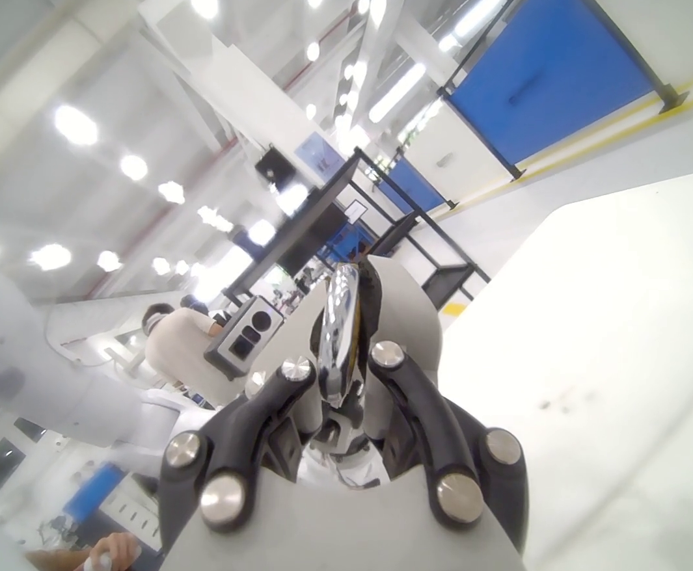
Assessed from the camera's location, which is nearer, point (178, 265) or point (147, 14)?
point (147, 14)

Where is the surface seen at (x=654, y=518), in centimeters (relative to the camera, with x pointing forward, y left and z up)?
(19.2, -21.5, -16.3)

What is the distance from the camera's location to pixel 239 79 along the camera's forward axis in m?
2.986

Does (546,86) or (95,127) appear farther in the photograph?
(95,127)

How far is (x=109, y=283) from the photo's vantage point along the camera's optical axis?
5.378m

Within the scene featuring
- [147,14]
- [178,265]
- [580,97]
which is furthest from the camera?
[178,265]

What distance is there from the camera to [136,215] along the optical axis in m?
4.904

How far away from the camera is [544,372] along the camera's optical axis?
1.197 feet

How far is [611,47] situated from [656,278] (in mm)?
2325

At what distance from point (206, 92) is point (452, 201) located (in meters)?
3.035

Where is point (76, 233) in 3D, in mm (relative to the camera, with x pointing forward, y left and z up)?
(4190, 3687, 707)

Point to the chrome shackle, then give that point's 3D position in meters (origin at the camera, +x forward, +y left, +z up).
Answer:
[339, 328], at (0.100, 0.002, -0.014)

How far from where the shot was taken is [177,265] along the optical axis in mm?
6081

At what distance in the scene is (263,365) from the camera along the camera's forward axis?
0.094 metres

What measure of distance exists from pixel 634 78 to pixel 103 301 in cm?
704.3

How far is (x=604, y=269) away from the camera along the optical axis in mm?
403

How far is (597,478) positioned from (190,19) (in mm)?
3615

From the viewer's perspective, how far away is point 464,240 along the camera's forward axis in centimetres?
305.2
